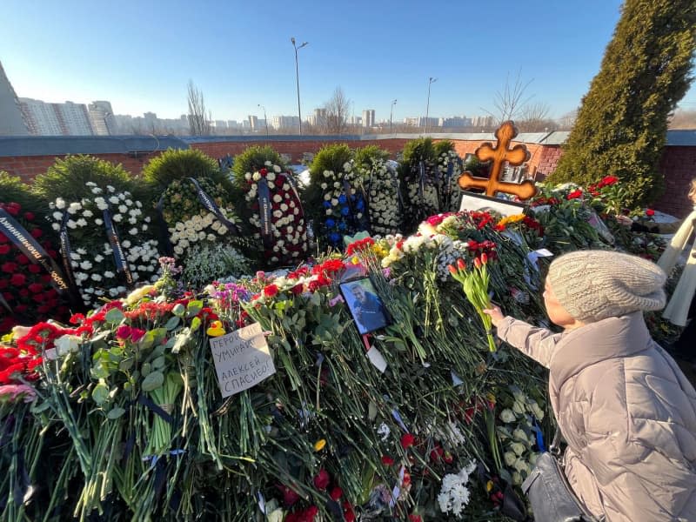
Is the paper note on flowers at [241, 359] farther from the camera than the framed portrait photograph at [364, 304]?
No
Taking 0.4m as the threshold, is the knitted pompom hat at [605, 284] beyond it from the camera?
Yes
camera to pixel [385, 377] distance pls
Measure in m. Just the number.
1.259
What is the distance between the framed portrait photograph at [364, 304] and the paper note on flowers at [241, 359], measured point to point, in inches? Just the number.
19.0
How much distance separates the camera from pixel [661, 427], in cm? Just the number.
82.6
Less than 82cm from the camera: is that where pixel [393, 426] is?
No
